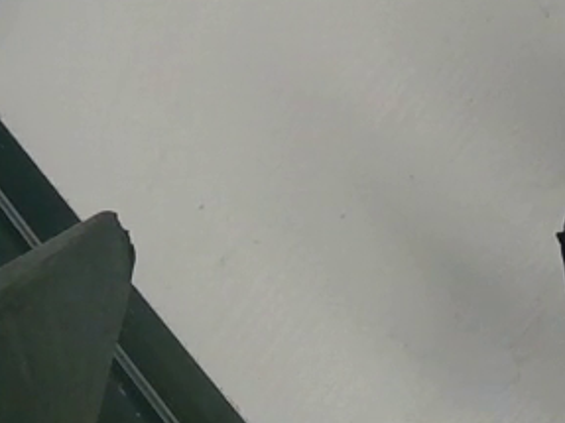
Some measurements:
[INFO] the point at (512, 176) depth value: 31.2 centimetres.
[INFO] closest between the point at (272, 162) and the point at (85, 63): The point at (272, 162).
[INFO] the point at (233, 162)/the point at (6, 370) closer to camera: The point at (6, 370).
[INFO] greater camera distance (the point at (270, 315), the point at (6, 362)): The point at (270, 315).
